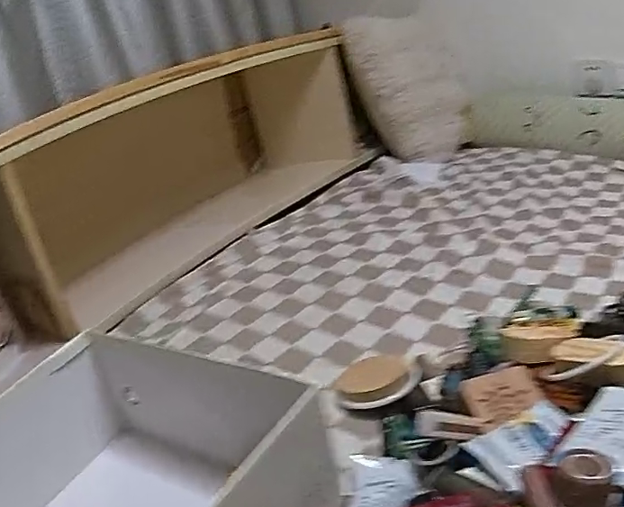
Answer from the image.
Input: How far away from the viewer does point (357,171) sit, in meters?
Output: 1.143 m
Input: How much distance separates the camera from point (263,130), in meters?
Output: 1.257 m
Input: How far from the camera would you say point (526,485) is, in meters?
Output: 0.324 m
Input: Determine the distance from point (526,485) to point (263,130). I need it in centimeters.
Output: 106.1 cm
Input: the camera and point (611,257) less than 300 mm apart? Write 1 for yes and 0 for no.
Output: 0
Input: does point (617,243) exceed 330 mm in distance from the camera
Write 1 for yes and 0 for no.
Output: 1
